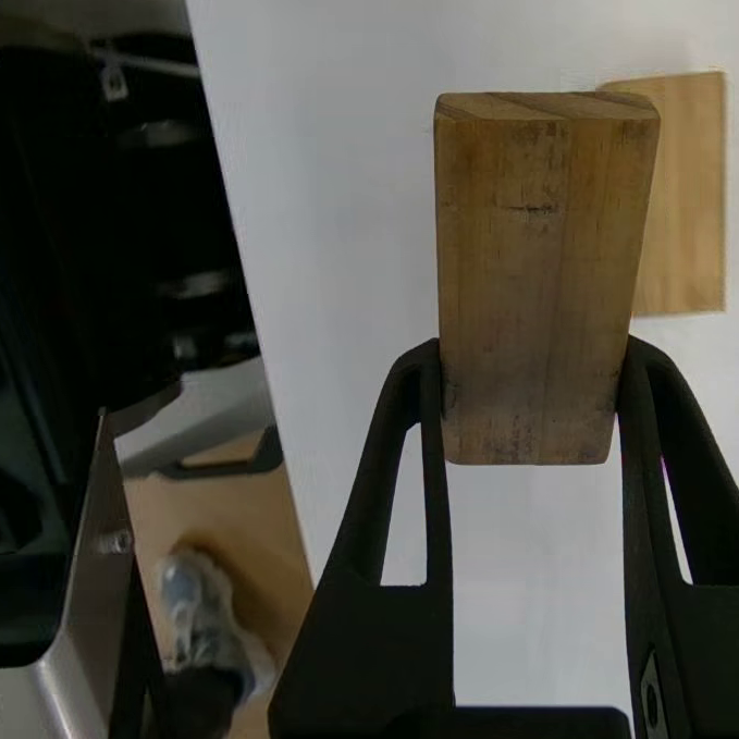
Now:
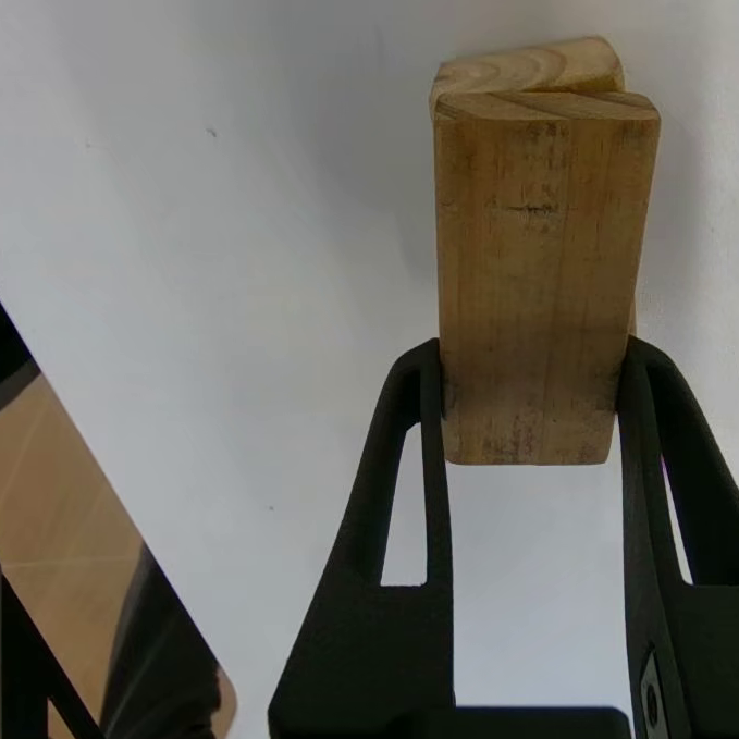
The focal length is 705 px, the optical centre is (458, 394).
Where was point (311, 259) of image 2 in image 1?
hidden
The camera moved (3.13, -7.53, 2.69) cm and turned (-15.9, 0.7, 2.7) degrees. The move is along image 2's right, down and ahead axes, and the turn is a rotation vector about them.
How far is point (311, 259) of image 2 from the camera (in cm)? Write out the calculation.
In image 1: hidden, so can't triangulate
Depth by eye ≈ 18.0 cm
